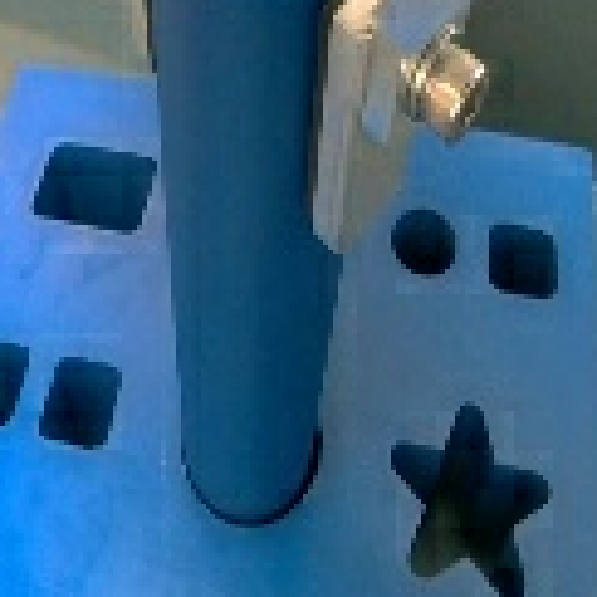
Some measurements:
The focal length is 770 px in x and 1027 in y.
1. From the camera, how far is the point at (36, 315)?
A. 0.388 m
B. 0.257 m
B.
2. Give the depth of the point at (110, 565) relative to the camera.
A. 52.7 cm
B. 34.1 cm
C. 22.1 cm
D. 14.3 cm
C.
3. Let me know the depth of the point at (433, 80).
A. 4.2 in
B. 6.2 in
A.
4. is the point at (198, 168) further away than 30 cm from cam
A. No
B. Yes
A.
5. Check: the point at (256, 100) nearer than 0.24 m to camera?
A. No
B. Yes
B.
